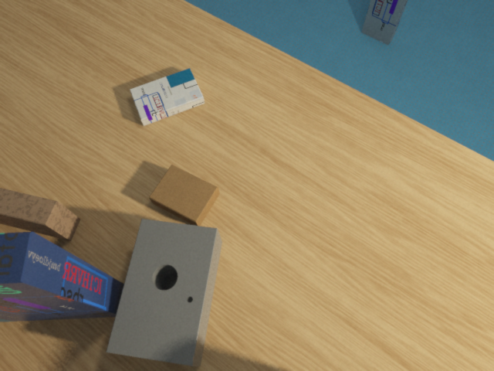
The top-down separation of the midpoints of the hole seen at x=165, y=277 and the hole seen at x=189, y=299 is 2.6 centimetres.
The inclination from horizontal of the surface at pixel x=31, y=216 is 1 deg.
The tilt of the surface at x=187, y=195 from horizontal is 0 deg.
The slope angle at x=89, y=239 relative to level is 0 deg.
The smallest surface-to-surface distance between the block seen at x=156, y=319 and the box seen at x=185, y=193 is 1.0 centimetres.
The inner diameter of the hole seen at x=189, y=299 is 0.4 centimetres.
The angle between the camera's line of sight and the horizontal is 66 deg.
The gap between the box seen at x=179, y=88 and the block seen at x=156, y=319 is 11.6 centimetres.
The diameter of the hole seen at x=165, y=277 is 1.9 centimetres.
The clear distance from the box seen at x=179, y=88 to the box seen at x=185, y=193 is 6.3 centimetres.
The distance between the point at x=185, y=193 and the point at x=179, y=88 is 12.2 centimetres.
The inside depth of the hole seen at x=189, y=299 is 0.6 centimetres.
